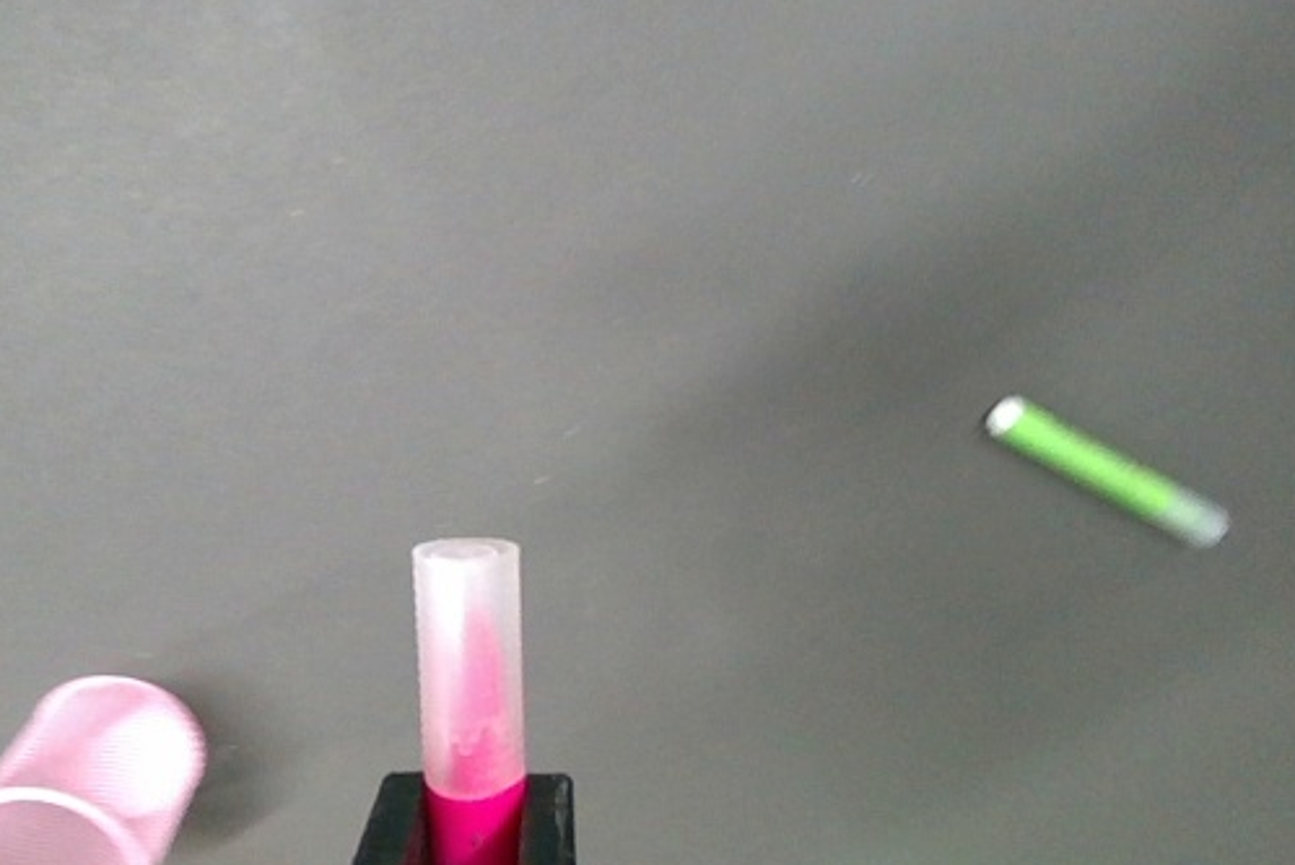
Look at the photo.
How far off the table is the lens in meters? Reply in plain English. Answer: The camera is at 0.438 m.
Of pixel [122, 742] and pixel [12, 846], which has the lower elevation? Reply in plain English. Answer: It's pixel [122, 742].
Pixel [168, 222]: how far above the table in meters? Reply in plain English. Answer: It's 0.000 m up.
